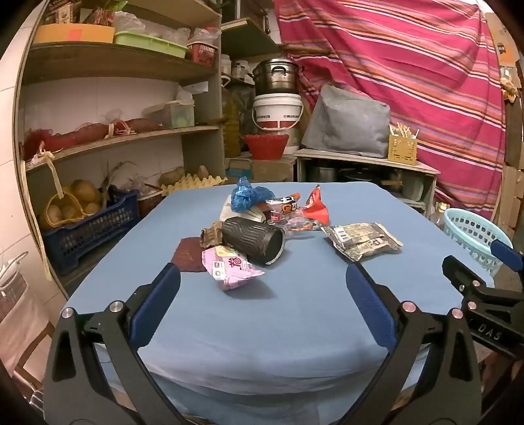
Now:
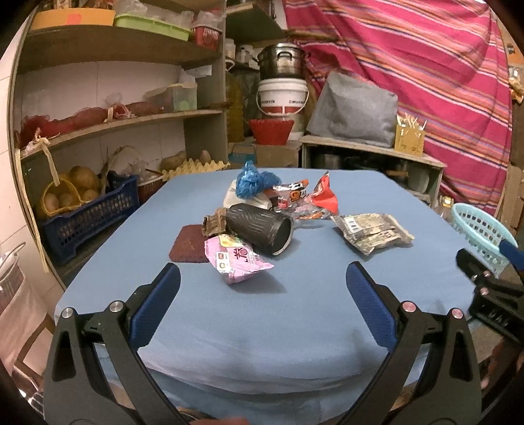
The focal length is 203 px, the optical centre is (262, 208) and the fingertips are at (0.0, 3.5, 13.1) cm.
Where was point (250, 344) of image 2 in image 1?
[246, 345]
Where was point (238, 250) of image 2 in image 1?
[233, 259]
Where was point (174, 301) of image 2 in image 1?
[174, 302]
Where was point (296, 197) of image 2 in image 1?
[288, 210]
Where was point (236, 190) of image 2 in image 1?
[231, 204]
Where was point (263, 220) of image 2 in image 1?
[255, 232]
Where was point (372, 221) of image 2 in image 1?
[361, 230]
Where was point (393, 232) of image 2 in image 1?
[381, 240]
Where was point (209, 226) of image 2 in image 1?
[206, 238]
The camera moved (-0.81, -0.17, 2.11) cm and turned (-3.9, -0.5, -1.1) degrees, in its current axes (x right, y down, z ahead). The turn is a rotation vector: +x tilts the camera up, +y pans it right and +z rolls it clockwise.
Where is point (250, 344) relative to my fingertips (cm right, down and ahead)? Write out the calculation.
Match in image 1: (246, 345)
Lens distortion: too large to triangulate
Estimated depth ≈ 15.8 cm
Right of the camera ≈ -1.1 cm
Down from the camera ≈ 12.7 cm
Offset = (right, down, depth) - fingertips = (-1.1, 12.7, 15.8) - (0.0, 3.5, 13.1) = (-1.1, 9.2, 2.7) cm
Between the fingers? no
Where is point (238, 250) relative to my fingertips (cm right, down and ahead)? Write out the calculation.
Match in image 1: (233, 259)
Lens distortion: small
Without the rotation = (233, 259) rotated by (3.9, 0.5, 1.1) degrees = (234, 244)
Parallax in y = 244 - 250 = -6 px, too small to triangulate
Estimated depth ≈ 23.3 cm
Right of the camera ≈ -2.7 cm
Down from the camera ≈ 5.0 cm
Offset = (right, down, depth) - fingertips = (-2.7, 5.0, 23.3) - (0.0, 3.5, 13.1) = (-2.7, 1.5, 10.2) cm
Between the fingers? no
